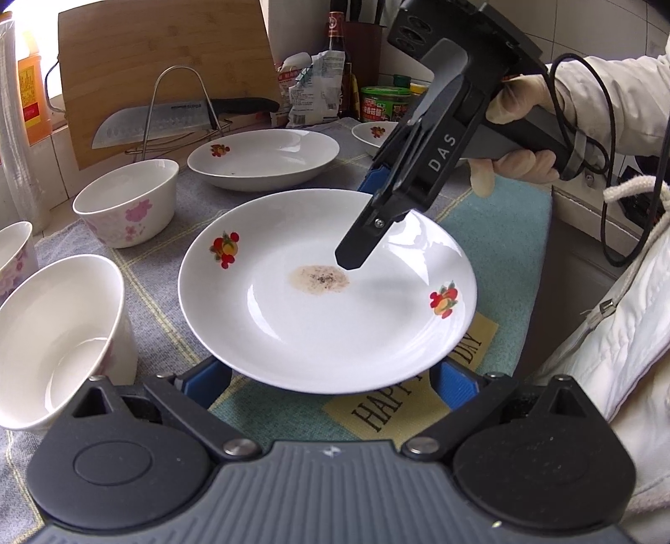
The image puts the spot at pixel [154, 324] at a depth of 178mm.
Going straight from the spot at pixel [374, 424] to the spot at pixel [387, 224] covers 105mm.
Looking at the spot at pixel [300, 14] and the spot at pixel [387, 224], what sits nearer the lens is the spot at pixel [387, 224].
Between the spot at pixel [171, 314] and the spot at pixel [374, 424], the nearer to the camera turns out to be the spot at pixel [374, 424].
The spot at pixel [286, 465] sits 54mm from the camera.
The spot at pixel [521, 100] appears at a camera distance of 141mm.
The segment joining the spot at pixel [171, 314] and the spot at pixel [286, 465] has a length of 164mm.
